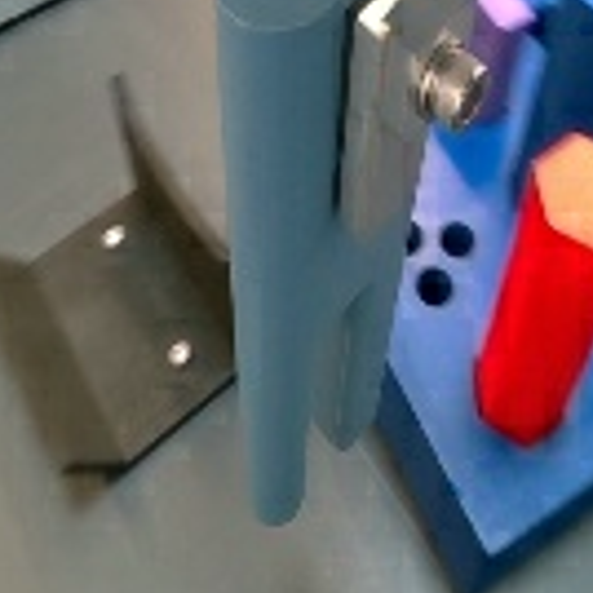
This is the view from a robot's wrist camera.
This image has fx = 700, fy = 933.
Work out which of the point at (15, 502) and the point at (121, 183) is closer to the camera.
The point at (15, 502).

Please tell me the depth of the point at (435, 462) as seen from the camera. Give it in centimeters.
Around 30.5 cm.

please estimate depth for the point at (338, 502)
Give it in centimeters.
Around 34.7 cm.

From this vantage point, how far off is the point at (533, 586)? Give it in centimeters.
Around 32.8 cm.

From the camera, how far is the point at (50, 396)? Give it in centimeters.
Around 33.9 cm.

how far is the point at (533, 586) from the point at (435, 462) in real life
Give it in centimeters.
Around 7.3 cm.

